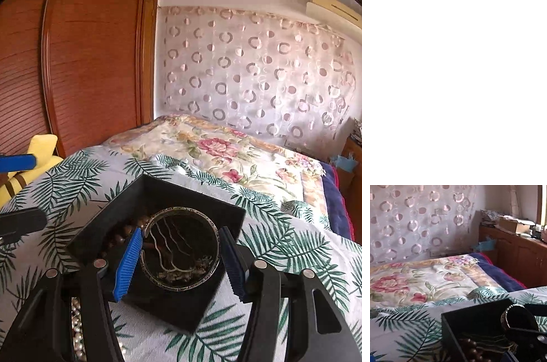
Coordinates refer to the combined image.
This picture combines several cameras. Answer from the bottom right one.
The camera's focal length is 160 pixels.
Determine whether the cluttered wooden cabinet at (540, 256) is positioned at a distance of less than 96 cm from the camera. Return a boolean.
false
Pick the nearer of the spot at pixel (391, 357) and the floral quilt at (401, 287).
spot at pixel (391, 357)
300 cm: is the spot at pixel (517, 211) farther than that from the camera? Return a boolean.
false
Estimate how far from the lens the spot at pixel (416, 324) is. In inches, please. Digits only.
11
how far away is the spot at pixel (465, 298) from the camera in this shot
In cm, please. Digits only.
86
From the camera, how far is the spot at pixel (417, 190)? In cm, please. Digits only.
171
